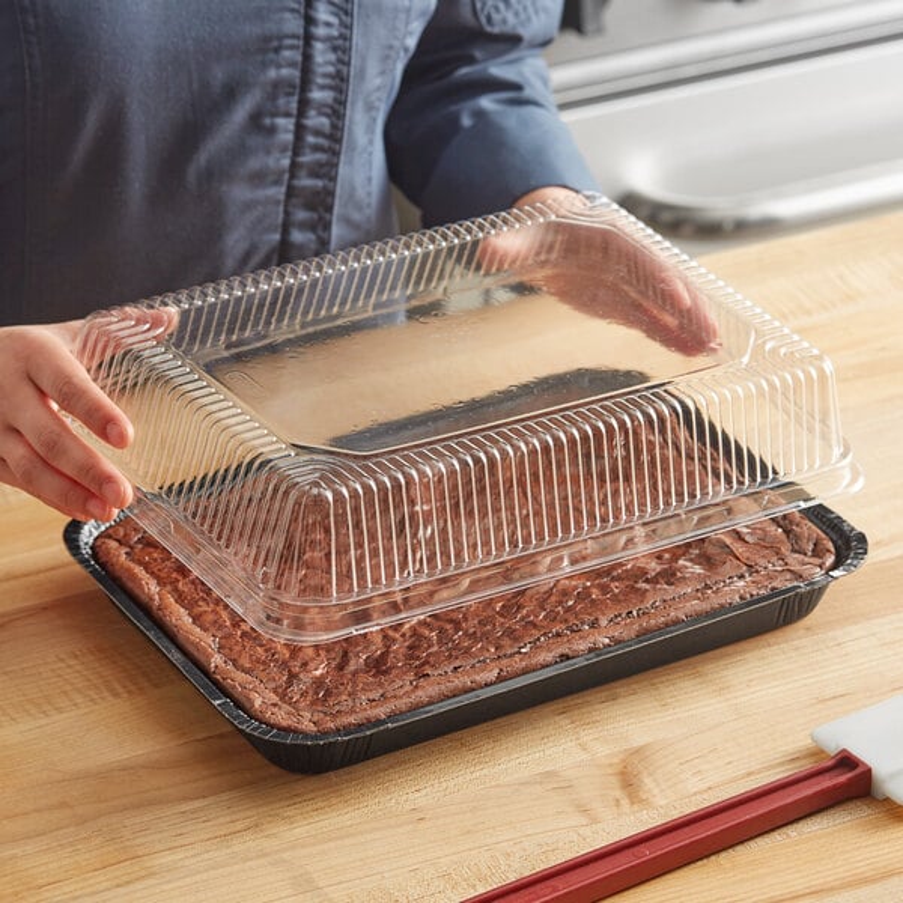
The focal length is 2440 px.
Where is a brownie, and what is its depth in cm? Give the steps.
Pixel: (455, 632)
Edges: (184, 650), (828, 566)
Size in pixels = √((828 − 184)² + (650 − 566)²) = 649 px
True size ≈ 30.1 cm
Depth = focal length × true size ÷ size in pixels = 2440 × 30.1 ÷ 649 = 113.2 cm
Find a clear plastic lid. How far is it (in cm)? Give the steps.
Pixel: (458, 414)
Edges: (109, 450), (831, 384)
Size in pixels = √((831 − 109)² + (450 − 384)²) = 725 px
True size ≈ 35.2 cm
Depth = focal length × true size ÷ size in pixels = 2440 × 35.2 ÷ 725 = 118.5 cm
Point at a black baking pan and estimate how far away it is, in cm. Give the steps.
Pixel: (503, 691)
Edges: (202, 691), (864, 559)
Size in pixels = √((864 − 202)² + (691 − 559)²) = 675 px
True size ≈ 30.8 cm
Depth = focal length × true size ÷ size in pixels = 2440 × 30.8 ÷ 675 = 111.3 cm
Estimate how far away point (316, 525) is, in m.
1.101
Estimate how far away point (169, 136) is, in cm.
145.3
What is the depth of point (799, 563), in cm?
116.7
